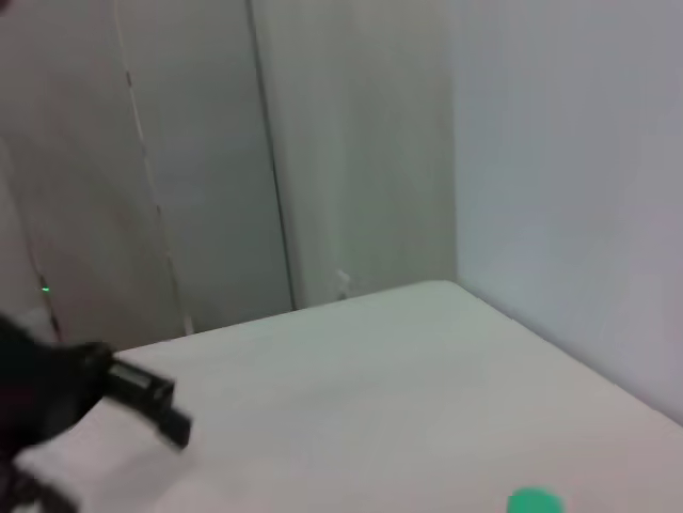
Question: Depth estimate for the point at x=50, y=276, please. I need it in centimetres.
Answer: 203.0 centimetres.

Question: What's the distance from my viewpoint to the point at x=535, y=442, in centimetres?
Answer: 49.4 centimetres.

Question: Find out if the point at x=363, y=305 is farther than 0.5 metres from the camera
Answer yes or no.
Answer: Yes.

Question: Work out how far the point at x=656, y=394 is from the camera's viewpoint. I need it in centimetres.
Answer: 51.4 centimetres.

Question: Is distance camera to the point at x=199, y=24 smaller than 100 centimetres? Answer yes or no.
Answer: No.

